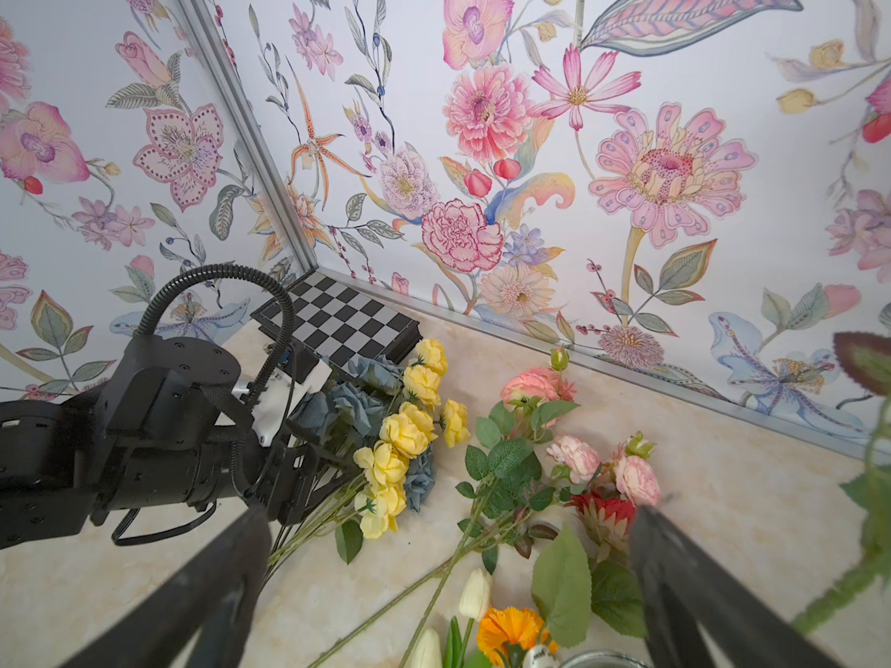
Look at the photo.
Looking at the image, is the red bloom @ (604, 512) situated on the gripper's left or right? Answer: right
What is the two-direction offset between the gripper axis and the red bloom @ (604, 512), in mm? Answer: 160 right, 253 down
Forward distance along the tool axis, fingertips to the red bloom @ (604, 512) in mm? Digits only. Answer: 204
